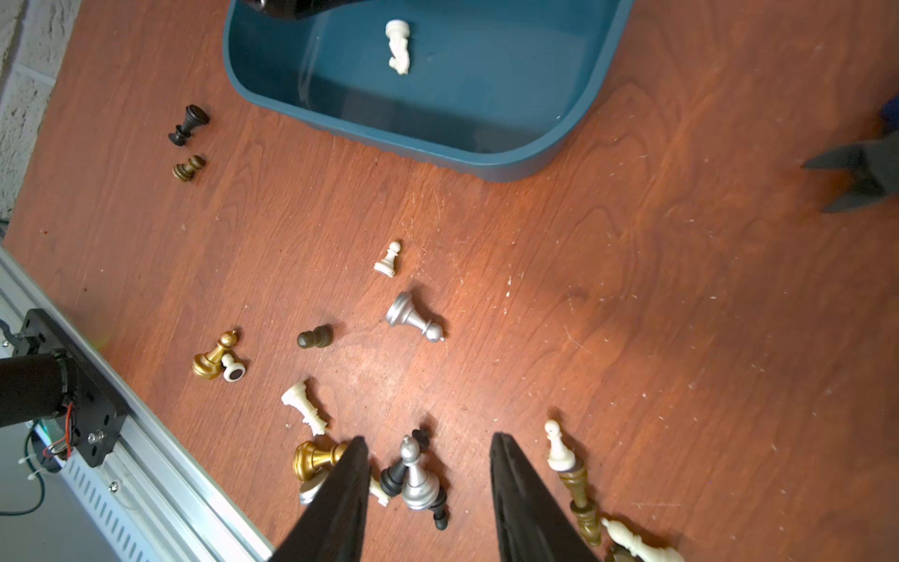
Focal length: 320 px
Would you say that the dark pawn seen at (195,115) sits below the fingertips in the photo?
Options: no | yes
no
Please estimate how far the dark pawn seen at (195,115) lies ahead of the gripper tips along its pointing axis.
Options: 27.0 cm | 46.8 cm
27.0 cm
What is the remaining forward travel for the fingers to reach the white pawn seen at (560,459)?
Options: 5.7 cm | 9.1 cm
5.7 cm
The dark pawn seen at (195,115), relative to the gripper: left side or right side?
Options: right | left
left
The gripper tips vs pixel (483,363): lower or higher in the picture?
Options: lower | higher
lower
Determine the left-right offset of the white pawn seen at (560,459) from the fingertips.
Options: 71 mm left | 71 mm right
71 mm right
